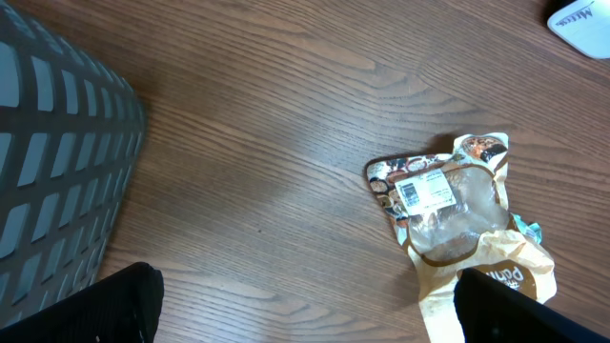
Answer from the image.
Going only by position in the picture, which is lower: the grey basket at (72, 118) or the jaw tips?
the jaw tips

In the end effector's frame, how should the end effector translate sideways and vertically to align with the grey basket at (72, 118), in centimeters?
left 12.3; up 2.7

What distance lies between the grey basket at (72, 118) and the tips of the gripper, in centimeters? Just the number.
15.3

